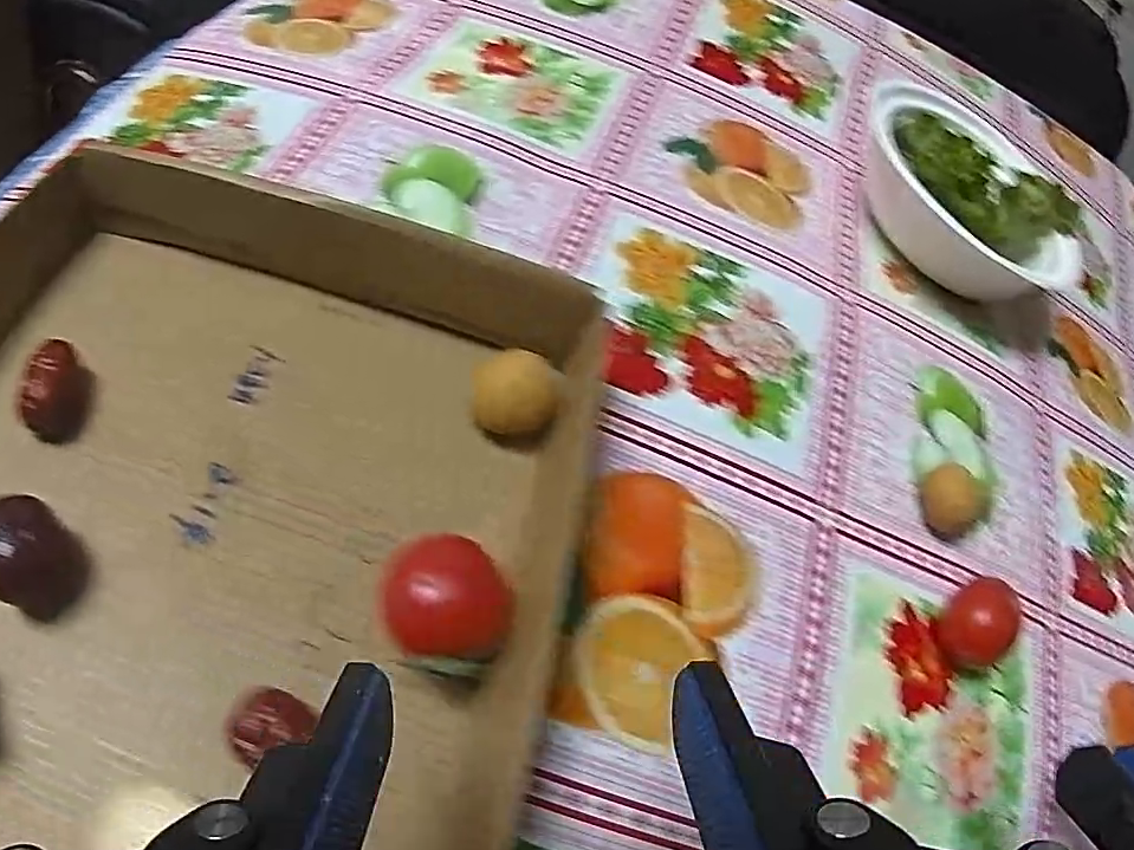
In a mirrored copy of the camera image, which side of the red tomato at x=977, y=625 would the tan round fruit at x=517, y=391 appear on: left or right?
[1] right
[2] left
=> 1
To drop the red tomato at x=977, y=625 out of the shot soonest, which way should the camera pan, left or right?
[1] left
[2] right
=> 1
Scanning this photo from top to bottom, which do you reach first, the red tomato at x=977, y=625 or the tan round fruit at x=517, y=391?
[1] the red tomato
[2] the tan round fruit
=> 2
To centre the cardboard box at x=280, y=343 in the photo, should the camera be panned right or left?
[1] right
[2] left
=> 2
